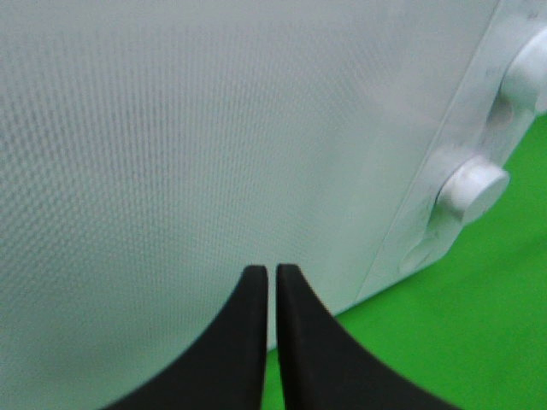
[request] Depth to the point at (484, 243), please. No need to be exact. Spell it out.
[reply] thirty-six centimetres
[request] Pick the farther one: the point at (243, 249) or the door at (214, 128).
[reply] the point at (243, 249)
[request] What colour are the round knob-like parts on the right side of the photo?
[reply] White
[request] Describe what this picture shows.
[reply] A close-up view shows a large pale panel with a fine mesh-like pattern and round knob-like parts along its right side, with dark gripper fingers at the bottom edge.
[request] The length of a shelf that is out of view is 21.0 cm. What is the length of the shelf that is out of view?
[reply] The shelf is 21.0 cm long.
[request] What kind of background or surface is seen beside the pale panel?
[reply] A plain, bright green surface is seen beside it.
